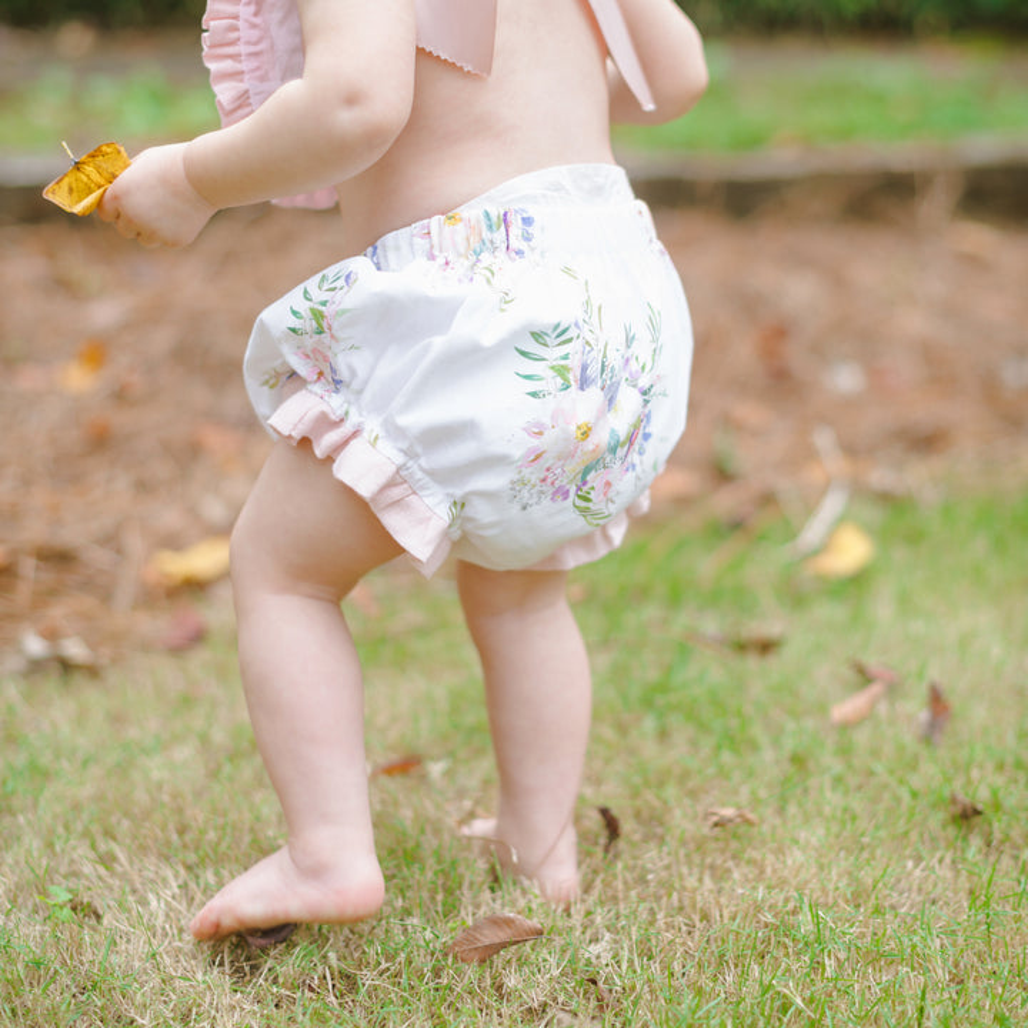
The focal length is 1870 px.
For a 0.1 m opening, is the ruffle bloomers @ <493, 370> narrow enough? Nope.
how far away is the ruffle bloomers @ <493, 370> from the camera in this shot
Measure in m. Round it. 1.07 m.
